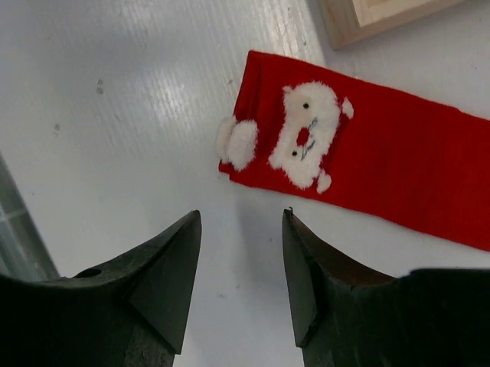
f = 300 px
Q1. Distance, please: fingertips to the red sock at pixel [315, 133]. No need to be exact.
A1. 0.07 metres.

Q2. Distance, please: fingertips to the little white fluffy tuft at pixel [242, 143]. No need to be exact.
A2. 0.05 metres.

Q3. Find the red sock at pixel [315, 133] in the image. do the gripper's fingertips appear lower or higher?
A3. Lower.

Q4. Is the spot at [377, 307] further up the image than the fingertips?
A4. No.

